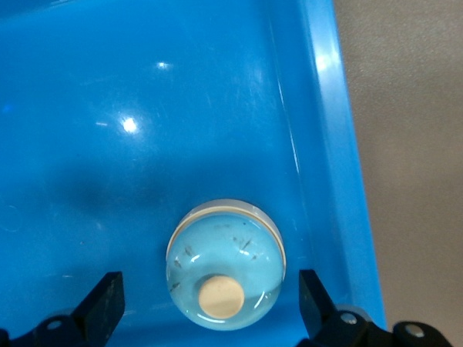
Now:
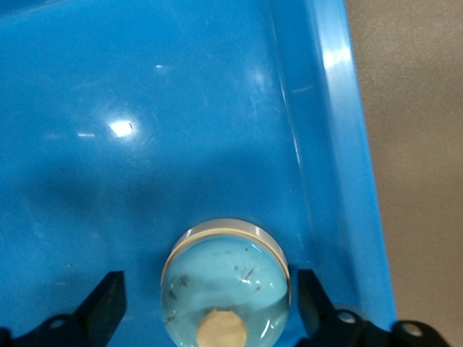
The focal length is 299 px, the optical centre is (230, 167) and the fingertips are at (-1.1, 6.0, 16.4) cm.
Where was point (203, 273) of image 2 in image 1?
[205, 244]
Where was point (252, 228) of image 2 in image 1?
[250, 207]
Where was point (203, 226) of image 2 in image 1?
[205, 205]
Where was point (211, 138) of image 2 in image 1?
[213, 127]
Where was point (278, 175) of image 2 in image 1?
[275, 161]
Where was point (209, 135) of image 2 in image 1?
[211, 125]
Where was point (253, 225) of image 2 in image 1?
[251, 204]
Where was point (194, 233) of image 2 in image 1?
[197, 211]
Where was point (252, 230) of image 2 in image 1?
[250, 208]
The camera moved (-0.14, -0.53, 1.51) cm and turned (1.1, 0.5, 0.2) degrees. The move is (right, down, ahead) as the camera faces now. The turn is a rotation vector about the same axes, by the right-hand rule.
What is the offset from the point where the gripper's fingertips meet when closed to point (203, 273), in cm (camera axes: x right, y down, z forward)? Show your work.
Match in image 1: (205, 244)
Lens distortion: small
Without the rotation = (205, 244) rotated by (-1.1, -0.5, -0.2) degrees = (203, 250)
Disparity in y = 250 − 273 = -23 px
Pixels from centre = 250 − 167 = 83 px
Depth = (focal length × move down − pixels from centre × move ahead) / disparity = (299 × (-0.53) − 83 × 1.51) / (-23) = (-158.47 − 125.33) / (-23) = -283.8 / (-23) = 12.3 cm
Right of the camera = (x − centre x) × depth / focal length = (203 − 230) × 12.3 / 299 = -1.1 cm
Down from the camera = (y − centre y) × depth / focal length = (273 − 167) × 12.3 / 299 = 4.4 cm
From the fingertips = (right, down, depth) − fingertips = (-1.1, 4.4, 12.3) − (-1.1, 6.0, 16.4) = (0.0, -1.6, -4.1) cm
Would closing now pinch that exact spot? no
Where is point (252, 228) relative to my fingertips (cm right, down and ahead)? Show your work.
Match in image 1: (250, 207)
Lens distortion: small
Without the rotation = (250, 207) rotated by (-1.1, -0.5, -0.2) degrees = (248, 213)
Disparity in y = 213 − 228 = -15 px
Pixels from centre = 213 − 167 = 46 px
Depth = (focal length × move down − pixels from centre × move ahead) / disparity = (299 × (-0.53) − 46 × 1.51) / (-15) = (-158.47 − 69.46) / (-15) = -227.93 / (-15) = 15.2 cm
Right of the camera = (x − centre x) × depth / focal length = (252 − 230) × 15.2 / 299 = 1.1 cm
Down from the camera = (y − centre y) × depth / focal length = (228 − 167) × 15.2 / 299 = 3.1 cm
From the fingertips = (right, down, depth) − fingertips = (1.1, 3.1, 15.2) − (-1.1, 6.0, 16.4) = (2.2, -2.9, -1.2) cm
Would closing now pinch that exact spot? no
